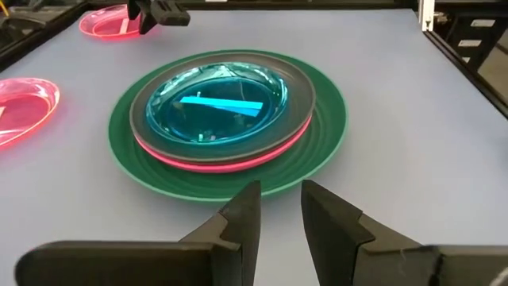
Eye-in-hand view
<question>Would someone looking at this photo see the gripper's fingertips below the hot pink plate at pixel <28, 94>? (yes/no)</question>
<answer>Yes</answer>
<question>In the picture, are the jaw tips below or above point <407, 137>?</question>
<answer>Below</answer>
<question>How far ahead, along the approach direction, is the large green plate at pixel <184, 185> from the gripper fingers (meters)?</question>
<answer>0.094 m</answer>
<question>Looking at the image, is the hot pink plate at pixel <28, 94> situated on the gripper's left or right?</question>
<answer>Left</answer>
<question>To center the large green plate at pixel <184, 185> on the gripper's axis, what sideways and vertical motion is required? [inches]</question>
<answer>Left 2.8 in, then down 2.0 in</answer>
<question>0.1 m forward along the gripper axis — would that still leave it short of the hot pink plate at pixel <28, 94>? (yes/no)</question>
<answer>Yes</answer>
